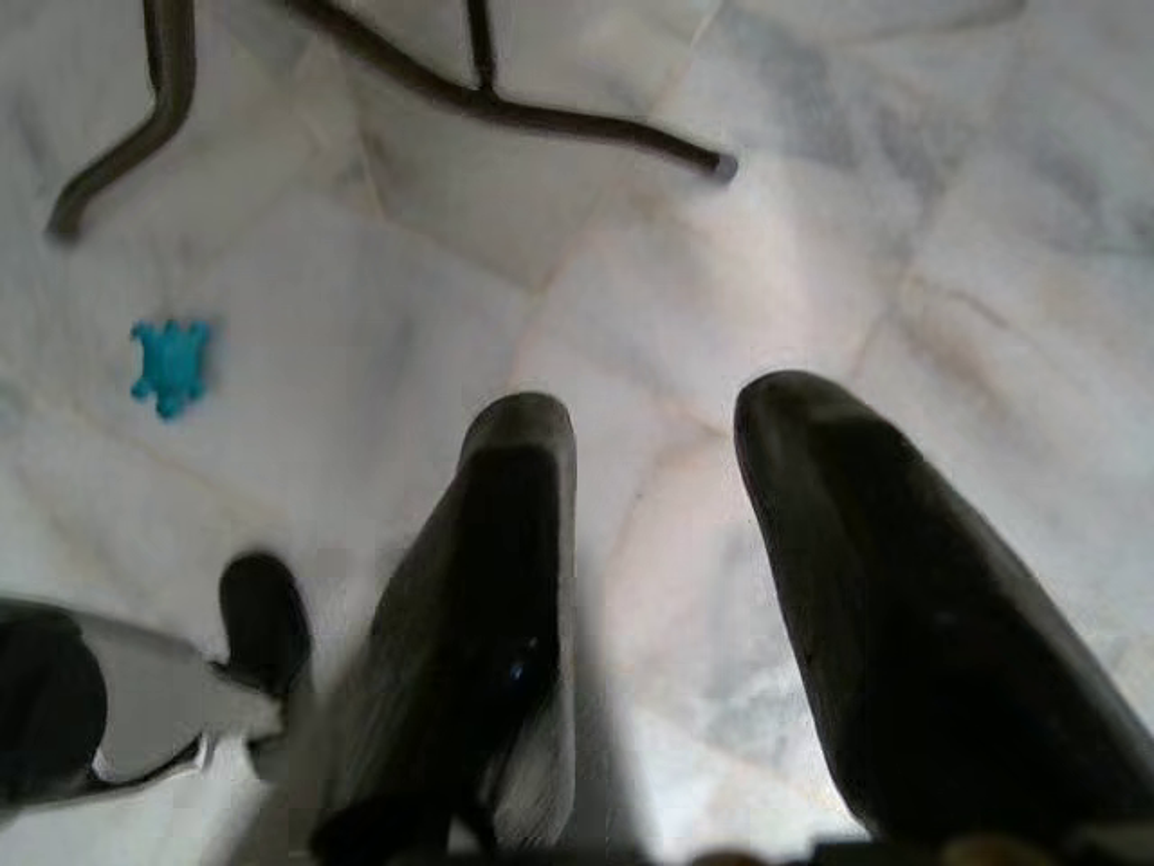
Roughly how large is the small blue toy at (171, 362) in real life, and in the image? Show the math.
Physical size ≈ 9.0 cm
Edge pixels: (171, 320), (171, 419)
Size in the image = 419 − 320 = 99 px
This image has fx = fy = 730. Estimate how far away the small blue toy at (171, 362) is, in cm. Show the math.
Depth = focal length × physical size ÷ size in the image = 730 × 9.0 ÷ 99 = 66.4 cm
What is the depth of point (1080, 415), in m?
0.647
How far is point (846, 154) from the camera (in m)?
0.680
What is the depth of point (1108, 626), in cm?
63.2
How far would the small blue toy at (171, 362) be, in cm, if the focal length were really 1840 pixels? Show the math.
Depth = focal length × physical size ÷ size in the image = 1840 × 9.0 ÷ 99 = 167.3 cm
